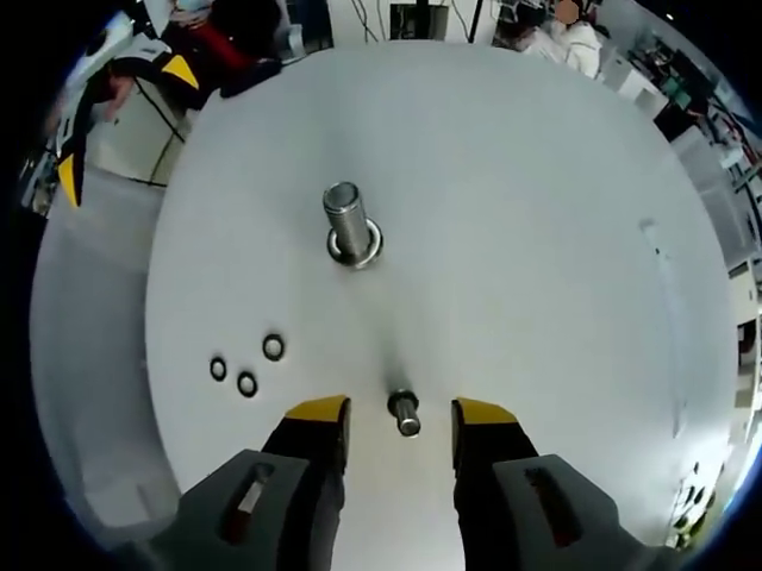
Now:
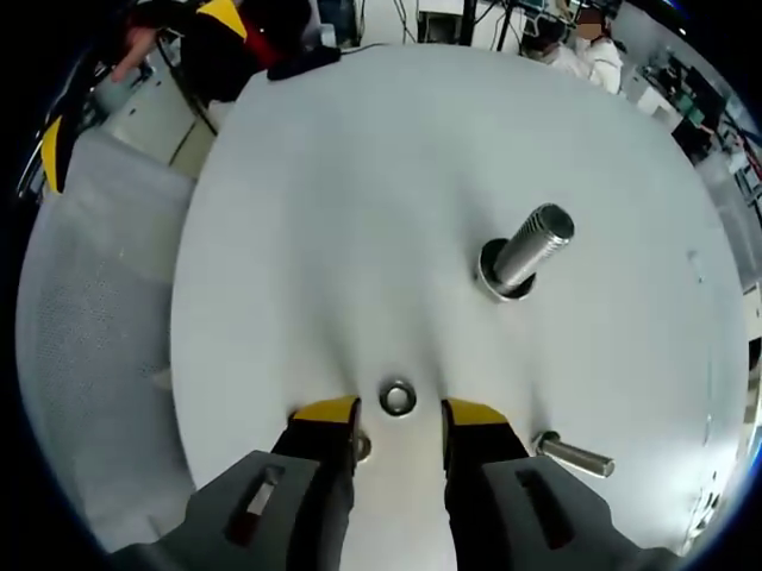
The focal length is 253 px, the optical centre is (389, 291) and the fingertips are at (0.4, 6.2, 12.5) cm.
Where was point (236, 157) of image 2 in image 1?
[202, 168]
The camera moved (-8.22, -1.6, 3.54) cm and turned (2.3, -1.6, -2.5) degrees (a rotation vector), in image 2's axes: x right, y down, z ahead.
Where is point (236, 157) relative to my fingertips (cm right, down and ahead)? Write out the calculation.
In image 1: (202, 168)
Lens distortion: too large to triangulate
Estimated depth ≈ 18.4 cm
Right of the camera ≈ -14.6 cm
Down from the camera ≈ -12.8 cm
Offset = (right, down, depth) − fingertips = (-14.6, -12.8, 18.4) − (0.4, 6.2, 12.5) = (-15.0, -19.0, 5.9) cm
If I closed now, would that point be between the fingertips? no
